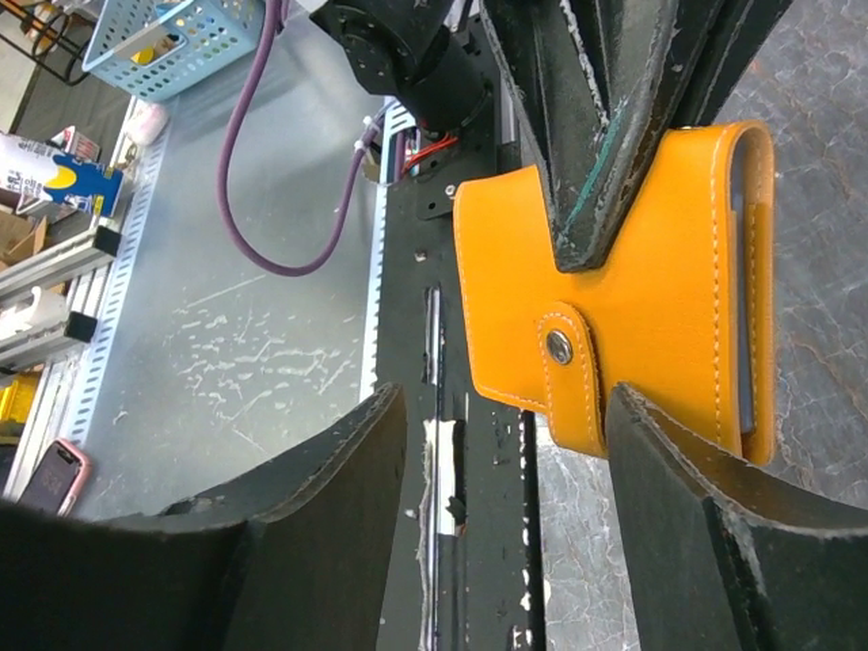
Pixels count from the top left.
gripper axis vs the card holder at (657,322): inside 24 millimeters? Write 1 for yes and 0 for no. 0
